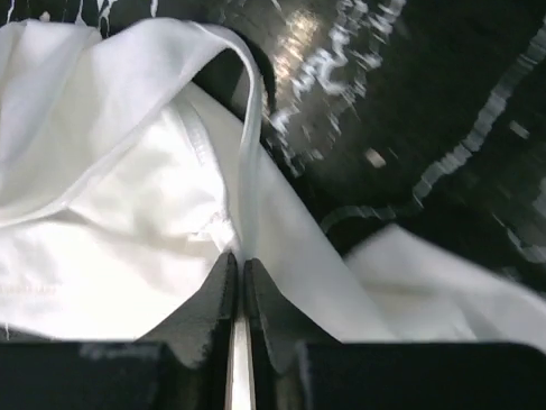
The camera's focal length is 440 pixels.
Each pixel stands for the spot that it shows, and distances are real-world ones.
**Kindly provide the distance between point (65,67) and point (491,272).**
Around 176 mm.

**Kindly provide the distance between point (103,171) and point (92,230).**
Around 26 mm.

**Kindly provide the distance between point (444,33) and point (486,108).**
Around 26 mm.

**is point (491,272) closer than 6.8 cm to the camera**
no

